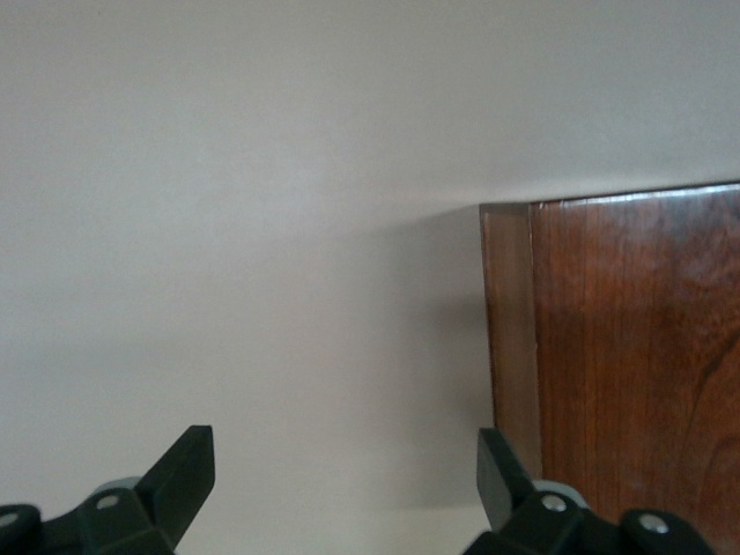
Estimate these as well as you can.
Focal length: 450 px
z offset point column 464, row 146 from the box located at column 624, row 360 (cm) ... 18
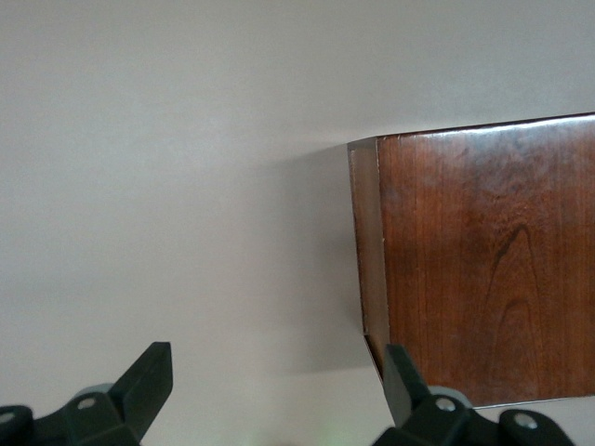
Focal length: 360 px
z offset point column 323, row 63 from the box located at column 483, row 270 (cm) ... 15
